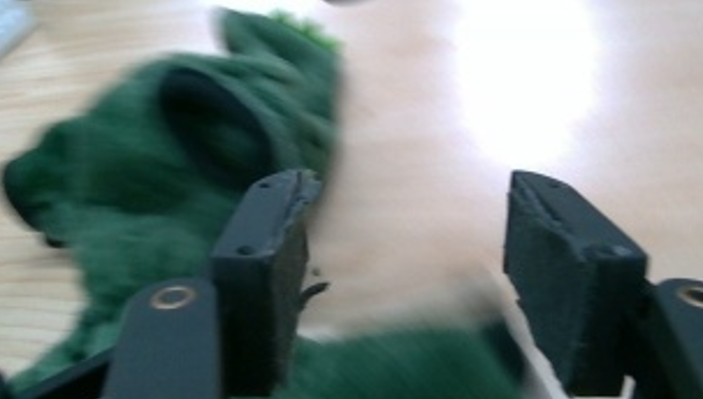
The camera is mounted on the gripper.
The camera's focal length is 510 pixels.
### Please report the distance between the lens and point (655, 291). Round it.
about 7 centimeters

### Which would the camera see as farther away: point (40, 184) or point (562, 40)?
point (562, 40)

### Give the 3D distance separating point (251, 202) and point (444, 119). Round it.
about 20 centimeters

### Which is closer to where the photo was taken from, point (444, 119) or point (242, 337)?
point (242, 337)

